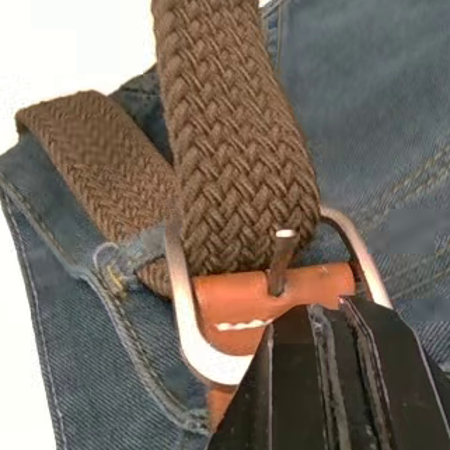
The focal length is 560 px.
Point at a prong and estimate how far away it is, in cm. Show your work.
Location: (276, 258)
Opposite edges: (274, 296), (289, 229)
Apparent size = √((289 - 274)² + (296 - 229)²) = 69 px
Physical size ≈ 1.2 cm
Depth = focal length × physical size / apparent size = 560 × 1.2 / 69 = 9.7 cm
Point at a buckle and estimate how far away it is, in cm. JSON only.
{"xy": [188, 348], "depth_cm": 9.5}
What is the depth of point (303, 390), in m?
0.07
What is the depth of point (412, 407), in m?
0.07
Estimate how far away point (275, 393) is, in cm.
6.6
